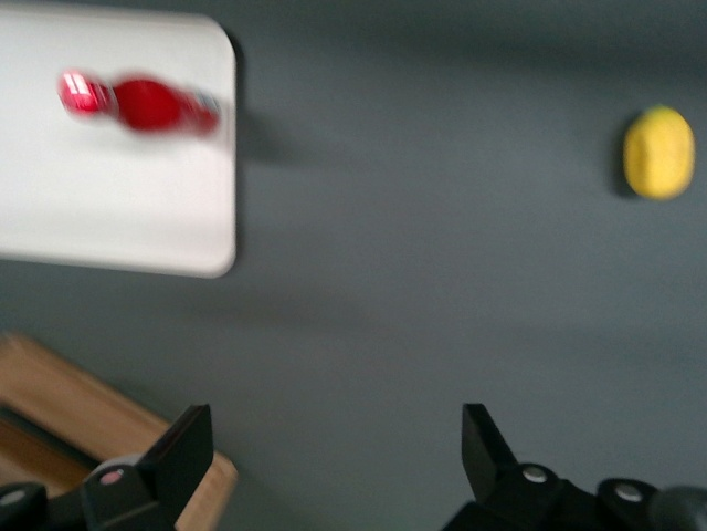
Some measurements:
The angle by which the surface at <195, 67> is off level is 1°.
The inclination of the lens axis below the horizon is 74°.
